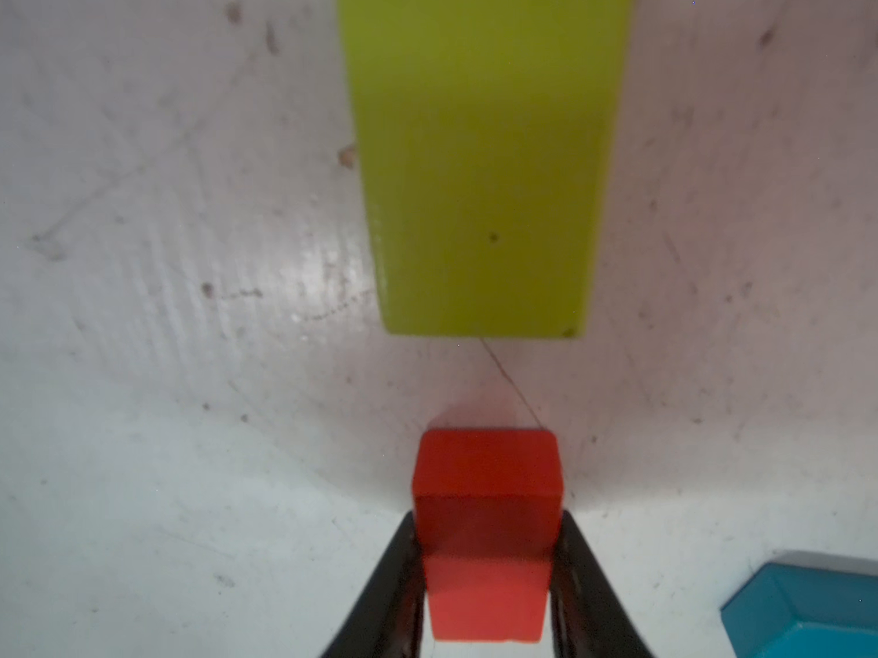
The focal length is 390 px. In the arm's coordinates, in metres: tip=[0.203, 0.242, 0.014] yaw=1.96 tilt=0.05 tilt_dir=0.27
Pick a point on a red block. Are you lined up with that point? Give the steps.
Red block: at (487, 478)
Spot straight below the gripper: (499, 531)
Error right in the picture ≈ -0.003 m
Error up in the picture ≈ 0.025 m
Picture right, in the arm's axes = (cos(yaw), sin(yaw)) = (cos(1.96), sin(1.96)) = (-0.379, 0.925)
Picture up, in the arm's axes = (-sin(yaw), cos(yaw)) = (-0.925, -0.379)
Move = error right · picture right + error up · picture up = -0.003 · (-0.379, 0.925) + 0.025 · (-0.925, -0.379) = (-0.022, -0.012) m
Target = tip + move = (0.203, 0.242) + (-0.022, -0.012) = (0.181, 0.230) m
Distance to move = √((-0.022)² + (-0.012)²) = 0.025 m
Lined up (within 0.02 m)? 0.025 ≥ 0.02, so no
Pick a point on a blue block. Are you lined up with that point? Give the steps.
Blue block: at (800, 613)
Spot straight below the gripper: (499, 531)
Error right in the picture ≈ 0.081 m
Error up in the picture ≈ -0.027 m
Picture right, in the arm's axes = (cos(yaw), sin(yaw)) = (cos(1.96), sin(1.96)) = (-0.379, 0.925)
Picture up, in the arm's axes = (-sin(yaw), cos(yaw)) = (-0.925, -0.379)
Move = error right · picture right + error up · picture up = 0.081 · (-0.379, 0.925) + (-0.027) · (-0.925, -0.379) = (-0.006, 0.085) m
Target = tip + move = (0.203, 0.242) + (-0.006, 0.085) = (0.197, 0.327) m
Distance to move = √((-0.006)² + 0.085²) = 0.085 m
Lined up (within 0.02 m)? 0.085 ≥ 0.02, so no
